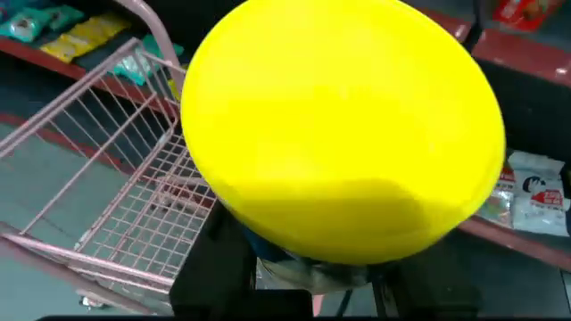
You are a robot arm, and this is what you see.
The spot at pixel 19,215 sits 108.0cm from the camera.
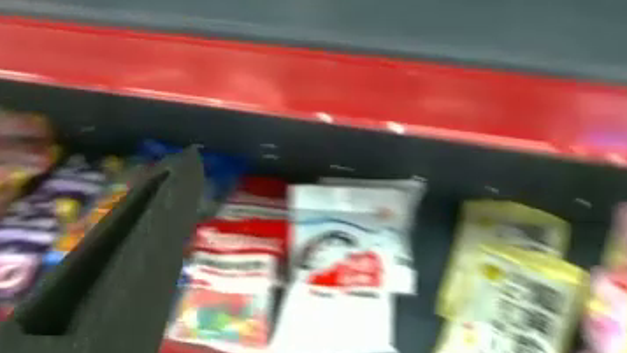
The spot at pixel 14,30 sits 38.4cm from the camera.
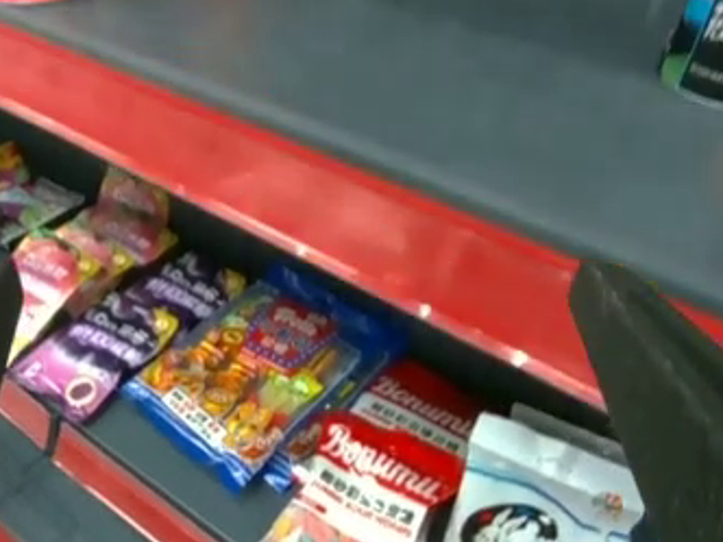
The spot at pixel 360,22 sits 38.1cm from the camera.
